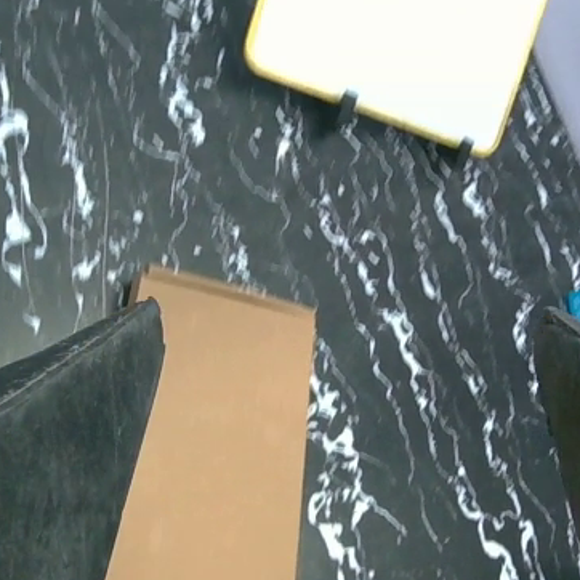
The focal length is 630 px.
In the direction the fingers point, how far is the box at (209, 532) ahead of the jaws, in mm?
25 mm

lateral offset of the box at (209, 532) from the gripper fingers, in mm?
left 85 mm

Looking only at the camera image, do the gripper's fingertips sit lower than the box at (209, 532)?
no

